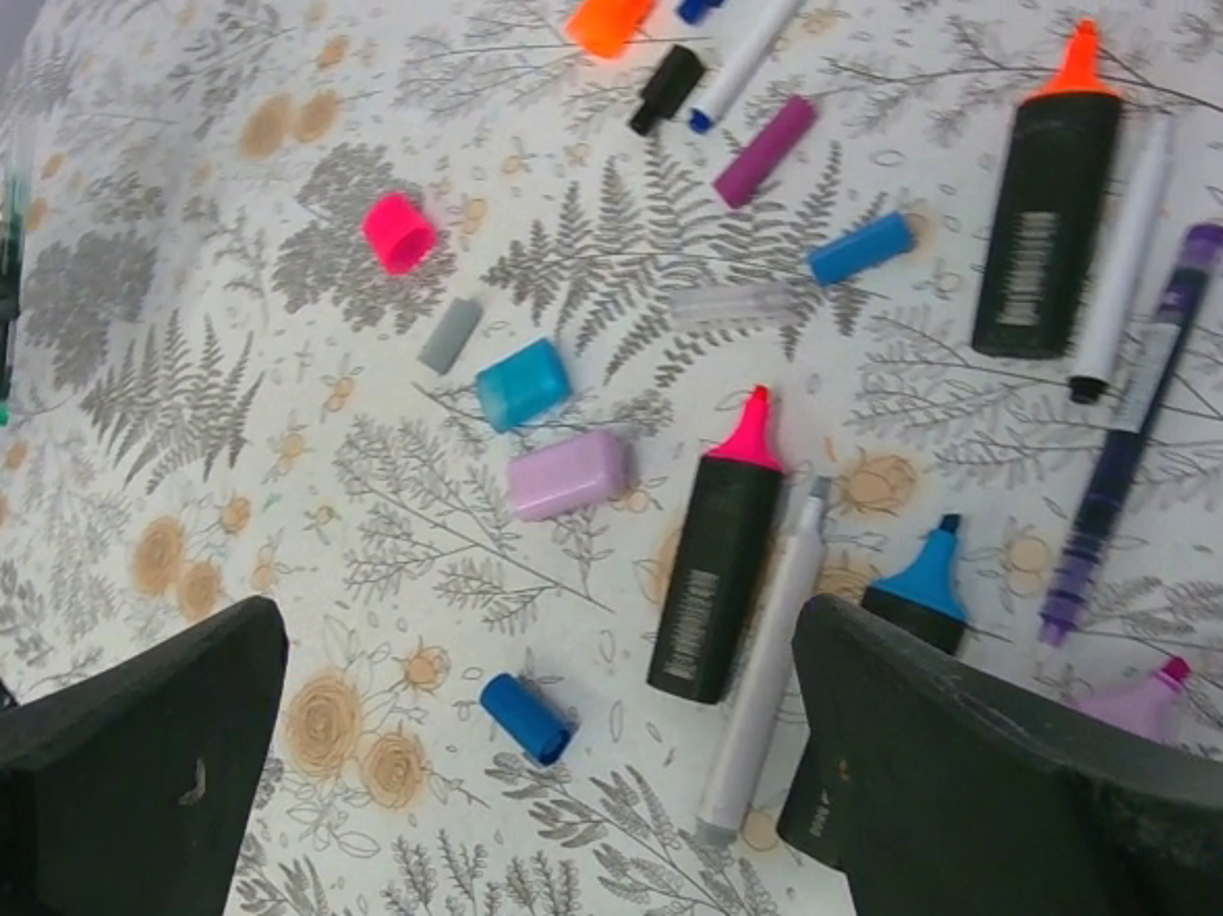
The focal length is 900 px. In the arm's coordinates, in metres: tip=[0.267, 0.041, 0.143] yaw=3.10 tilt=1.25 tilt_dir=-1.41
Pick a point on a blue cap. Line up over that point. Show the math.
Blue cap: at (879, 241)
Where the gripper would land: (793, 696)
Error right in the image ≈ 0.042 m
Error up in the image ≈ 0.134 m
Image right, in the arm's axes = (cos(yaw), sin(yaw)) = (cos(3.10), sin(3.10)) = (-0.999, 0.042)
Image up, in the arm's axes = (-sin(yaw), cos(yaw)) = (-0.042, -0.999)
Move = error right * image right + error up * image up = 0.042 * (-0.999, 0.042) + 0.134 * (-0.042, -0.999) = (-0.048, -0.132) m
Target = tip + move = (0.267, 0.041) + (-0.048, -0.132) = (0.219, -0.091) m
Length of the move = sqrt((-0.048)^2 + (-0.132)^2) = 0.140 m
Lined up before the move (within 0.02 m)? 0.140 >= 0.02, so no
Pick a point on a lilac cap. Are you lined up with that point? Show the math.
Lilac cap: at (757, 158)
Where the gripper would land: (793, 696)
Error right in the image ≈ 0.008 m (measured in the arm's xy plane; from this camera angle, the point appears left of the landing spot)
Error up in the image ≈ 0.178 m
Image right, in the arm's axes = (cos(yaw), sin(yaw)) = (cos(3.10), sin(3.10)) = (-0.999, 0.042)
Image up, in the arm's axes = (-sin(yaw), cos(yaw)) = (-0.042, -0.999)
Move = error right * image right + error up * image up = 0.008 * (-0.999, 0.042) + 0.178 * (-0.042, -0.999) = (-0.015, -0.177) m
Target = tip + move = (0.267, 0.041) + (-0.015, -0.177) = (0.252, -0.136) m
Length of the move = sqrt((-0.015)^2 + (-0.177)^2) = 0.178 m
Lined up (within 0.02 m)? 0.178 >= 0.02, so no
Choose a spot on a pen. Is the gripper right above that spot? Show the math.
Pen: at (1203, 245)
Where the gripper would land: (793, 696)
Error right in the image ≈ 0.120 m
Error up in the image ≈ 0.106 m
Image right, in the arm's axes = (cos(yaw), sin(yaw)) = (cos(3.10), sin(3.10)) = (-0.999, 0.042)
Image up, in the arm's axes = (-sin(yaw), cos(yaw)) = (-0.042, -0.999)
Move = error right * image right + error up * image up = 0.120 * (-0.999, 0.042) + 0.106 * (-0.042, -0.999) = (-0.124, -0.101) m
Target = tip + move = (0.267, 0.041) + (-0.124, -0.101) = (0.143, -0.060) m
Length of the move = sqrt((-0.124)^2 + (-0.101)^2) = 0.160 m
Lined up (within 0.02 m)? 0.160 >= 0.02, so no
